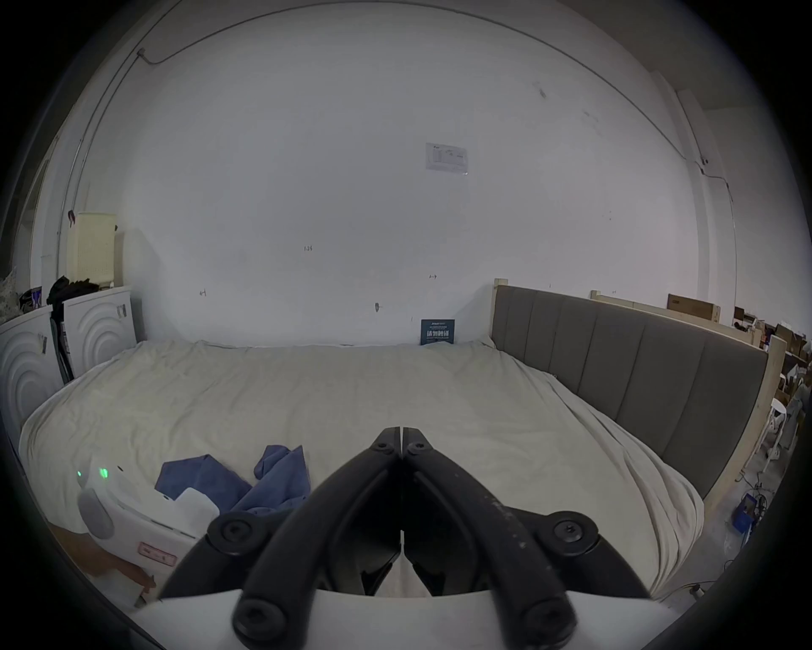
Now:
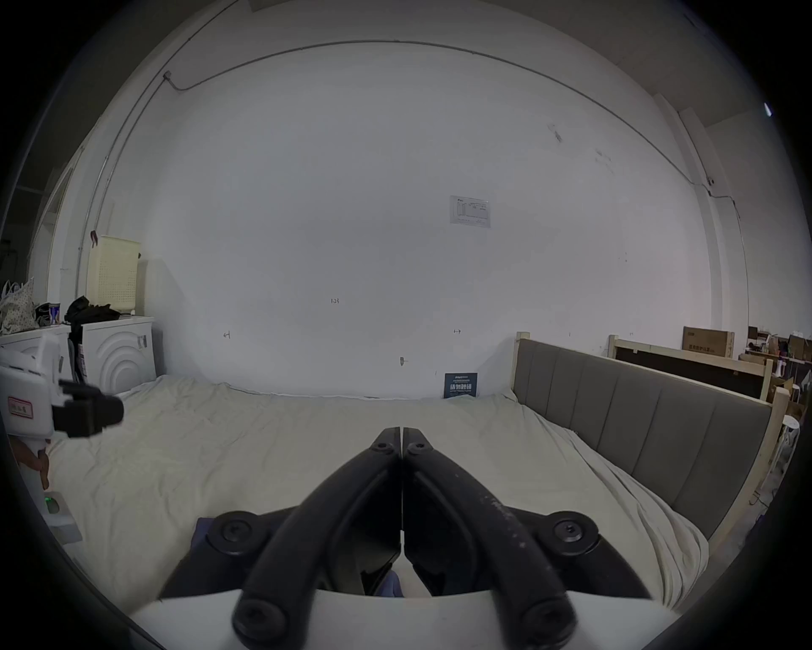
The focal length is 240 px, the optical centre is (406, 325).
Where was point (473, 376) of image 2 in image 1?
[451, 323]
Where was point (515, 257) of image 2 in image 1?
[493, 204]
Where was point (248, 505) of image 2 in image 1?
[213, 447]
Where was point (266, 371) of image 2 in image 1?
[242, 325]
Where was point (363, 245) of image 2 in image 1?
[337, 191]
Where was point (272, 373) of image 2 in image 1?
[248, 326]
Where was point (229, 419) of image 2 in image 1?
[204, 371]
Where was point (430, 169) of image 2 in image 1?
[407, 117]
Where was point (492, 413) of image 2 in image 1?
[468, 358]
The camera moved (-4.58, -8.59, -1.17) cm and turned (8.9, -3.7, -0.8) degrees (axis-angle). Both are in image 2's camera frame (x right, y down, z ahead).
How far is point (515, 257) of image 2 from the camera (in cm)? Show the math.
In image 1: (493, 204)
Lens distortion: too large to triangulate
Depth by eye ≈ 119.7 cm
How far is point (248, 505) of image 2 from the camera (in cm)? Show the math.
In image 1: (213, 447)
Lens distortion: too large to triangulate
Depth by eye ≈ 34.6 cm
